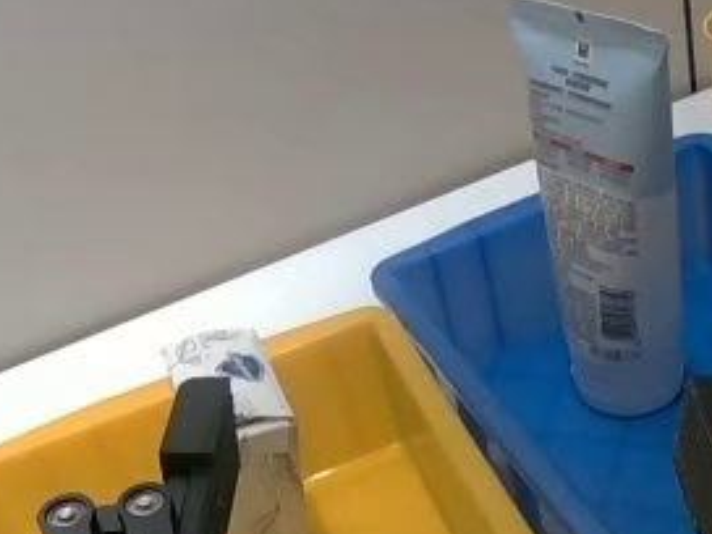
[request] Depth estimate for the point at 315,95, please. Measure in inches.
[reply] I'd estimate 21.0in.
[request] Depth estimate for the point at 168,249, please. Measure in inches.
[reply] I'd estimate 21.6in.
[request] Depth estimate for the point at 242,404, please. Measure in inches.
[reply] I'd estimate 11.5in.
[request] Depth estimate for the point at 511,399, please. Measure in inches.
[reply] I'd estimate 17.3in.
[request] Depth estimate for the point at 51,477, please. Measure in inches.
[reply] I'd estimate 15.9in.
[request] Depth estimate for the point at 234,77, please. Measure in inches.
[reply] I'd estimate 20.2in.
